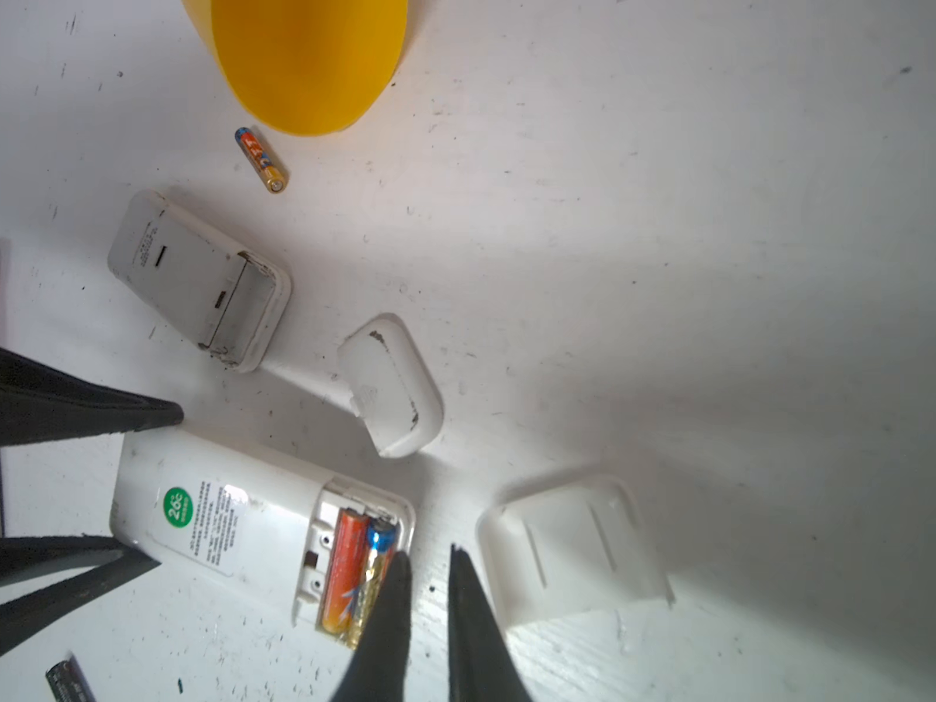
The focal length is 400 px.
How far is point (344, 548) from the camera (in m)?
0.14
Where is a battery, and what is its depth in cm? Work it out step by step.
Pixel: (351, 534)
Opposite edges: (333, 633), (357, 513)
Apparent size = √((357 - 333)² + (633 - 513)²) = 122 px
Physical size ≈ 4.3 cm
Depth = focal length · physical size / apparent size = 400 · 4.3 / 122 = 14.1 cm
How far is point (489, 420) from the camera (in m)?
0.15
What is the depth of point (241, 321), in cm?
19.9
